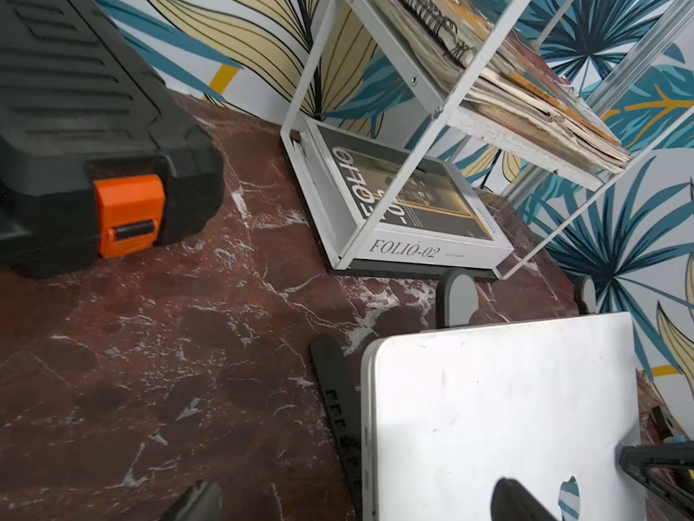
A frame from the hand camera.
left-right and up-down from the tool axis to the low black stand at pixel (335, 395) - 0.013 m to the left / 0.099 m down
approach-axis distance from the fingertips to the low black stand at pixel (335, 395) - 0.146 m
